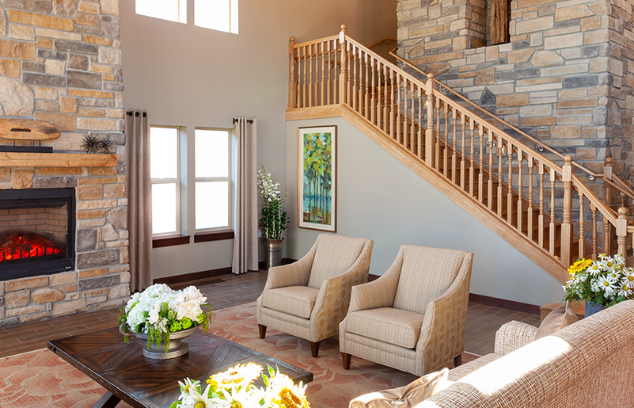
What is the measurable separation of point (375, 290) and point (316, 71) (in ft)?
15.3

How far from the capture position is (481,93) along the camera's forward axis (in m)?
7.70

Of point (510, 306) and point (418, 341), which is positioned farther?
point (510, 306)

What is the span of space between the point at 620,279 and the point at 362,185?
414 cm

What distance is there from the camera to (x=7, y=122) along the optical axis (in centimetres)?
514

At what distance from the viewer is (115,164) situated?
5.86m

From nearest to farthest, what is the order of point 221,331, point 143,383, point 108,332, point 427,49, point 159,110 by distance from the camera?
point 143,383 < point 108,332 < point 221,331 < point 159,110 < point 427,49

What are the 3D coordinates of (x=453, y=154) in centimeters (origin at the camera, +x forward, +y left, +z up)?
(626, -160, 59)

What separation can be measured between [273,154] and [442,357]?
4.90 meters

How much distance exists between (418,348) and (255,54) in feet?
17.9

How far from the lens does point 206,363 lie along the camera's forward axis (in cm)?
316

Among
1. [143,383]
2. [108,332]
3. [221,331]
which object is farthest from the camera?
[221,331]

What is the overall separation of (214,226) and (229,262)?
581mm

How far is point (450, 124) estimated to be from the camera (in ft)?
24.2

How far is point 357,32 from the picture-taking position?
9708mm

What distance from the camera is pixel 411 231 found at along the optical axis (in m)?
6.84

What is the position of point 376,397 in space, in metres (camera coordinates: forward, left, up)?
(1.92, -0.21, -0.67)

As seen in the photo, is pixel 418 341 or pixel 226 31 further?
pixel 226 31

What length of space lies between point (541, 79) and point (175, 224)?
17.4 ft

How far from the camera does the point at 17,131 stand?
519cm

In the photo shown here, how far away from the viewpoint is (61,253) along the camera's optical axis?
574cm

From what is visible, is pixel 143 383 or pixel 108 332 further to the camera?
pixel 108 332

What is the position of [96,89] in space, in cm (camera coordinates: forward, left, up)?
(582, 243, 127)
